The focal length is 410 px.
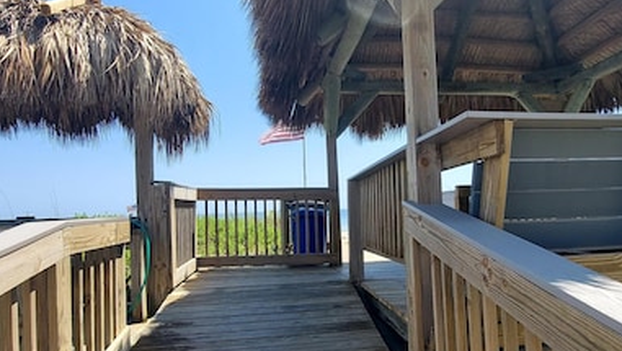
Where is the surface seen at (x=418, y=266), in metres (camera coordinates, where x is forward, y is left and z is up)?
(1.93, -0.51, -0.43)

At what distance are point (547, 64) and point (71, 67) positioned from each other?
491 centimetres

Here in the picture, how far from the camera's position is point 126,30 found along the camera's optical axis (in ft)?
13.0

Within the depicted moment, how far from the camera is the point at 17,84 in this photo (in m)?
3.68

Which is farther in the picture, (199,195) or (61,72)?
(199,195)

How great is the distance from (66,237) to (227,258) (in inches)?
129

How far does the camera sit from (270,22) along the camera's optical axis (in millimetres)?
3243

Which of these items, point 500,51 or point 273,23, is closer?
point 273,23

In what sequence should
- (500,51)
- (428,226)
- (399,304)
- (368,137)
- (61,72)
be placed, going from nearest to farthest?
(428,226) < (399,304) < (61,72) < (500,51) < (368,137)

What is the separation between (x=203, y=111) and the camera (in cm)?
451

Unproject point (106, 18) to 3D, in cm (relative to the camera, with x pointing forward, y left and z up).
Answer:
(403, 192, 148)

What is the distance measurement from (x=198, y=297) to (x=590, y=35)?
15.3ft

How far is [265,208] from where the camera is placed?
523 centimetres

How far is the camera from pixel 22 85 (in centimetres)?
368

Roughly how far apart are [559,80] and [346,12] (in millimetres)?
2998

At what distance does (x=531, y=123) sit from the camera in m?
1.58

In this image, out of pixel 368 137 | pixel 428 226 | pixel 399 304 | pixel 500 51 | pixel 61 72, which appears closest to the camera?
pixel 428 226

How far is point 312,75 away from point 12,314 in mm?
3292

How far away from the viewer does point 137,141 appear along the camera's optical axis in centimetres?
361

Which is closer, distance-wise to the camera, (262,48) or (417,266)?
(417,266)

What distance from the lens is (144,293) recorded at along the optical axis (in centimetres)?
320

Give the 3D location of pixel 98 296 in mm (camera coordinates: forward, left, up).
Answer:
(2308, 1166, -668)

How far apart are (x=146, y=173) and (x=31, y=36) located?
5.73 ft
